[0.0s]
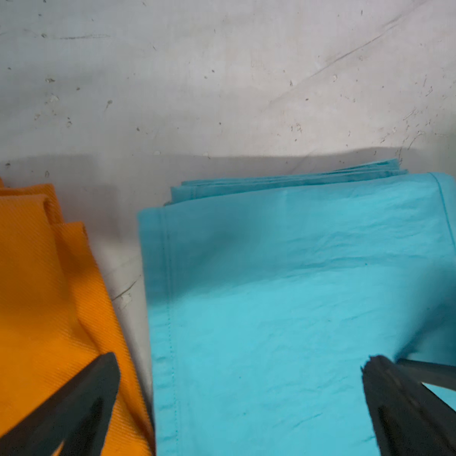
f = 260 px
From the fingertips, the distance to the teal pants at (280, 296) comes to 3 in.
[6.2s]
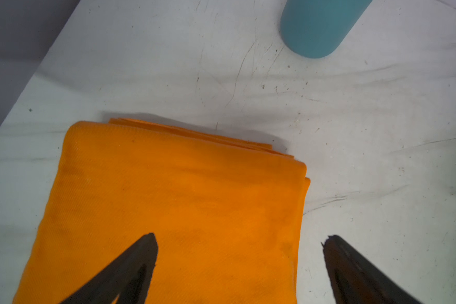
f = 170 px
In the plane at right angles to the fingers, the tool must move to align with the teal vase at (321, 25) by 4 in to the right and 5 in up.
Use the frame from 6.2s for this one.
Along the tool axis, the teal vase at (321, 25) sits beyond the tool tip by 8 in.
